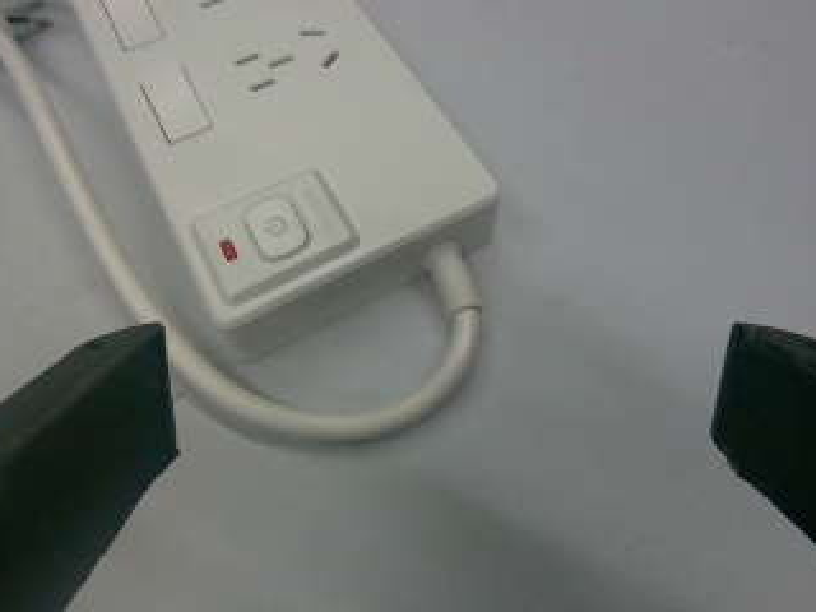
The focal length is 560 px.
What's the actual width across the power button located at 271,220? Report lengths in metres. Just the number.
=> 0.013
